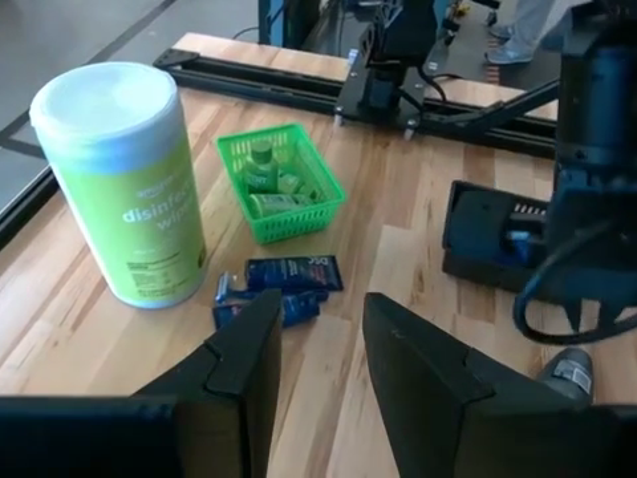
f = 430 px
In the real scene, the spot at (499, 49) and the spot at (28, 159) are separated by 2.782 meters, point to point.
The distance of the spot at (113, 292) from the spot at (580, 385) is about 0.443 meters.
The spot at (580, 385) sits 0.382 meters from the camera.
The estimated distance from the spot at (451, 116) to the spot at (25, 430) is 0.688 meters.
